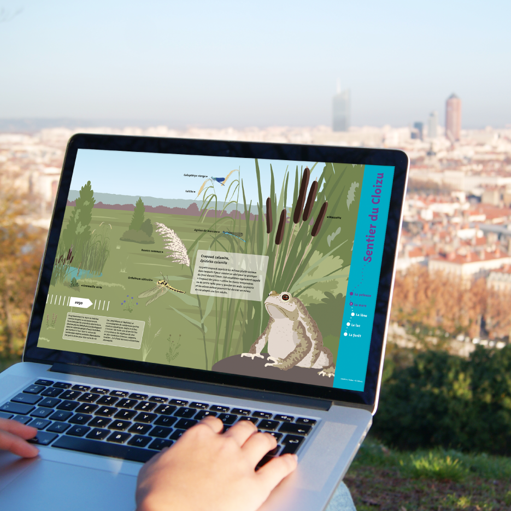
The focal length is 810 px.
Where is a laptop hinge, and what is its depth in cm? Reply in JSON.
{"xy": [193, 386], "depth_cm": 78.8}
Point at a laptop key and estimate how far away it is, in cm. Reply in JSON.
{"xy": [104, 448], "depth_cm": 68.9}
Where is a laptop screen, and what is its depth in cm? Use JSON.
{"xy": [220, 264], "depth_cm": 80.4}
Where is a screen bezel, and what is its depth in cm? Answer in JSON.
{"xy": [247, 154], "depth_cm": 81.8}
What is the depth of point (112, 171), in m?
0.84
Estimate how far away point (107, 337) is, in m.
0.82
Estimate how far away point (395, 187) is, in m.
0.77
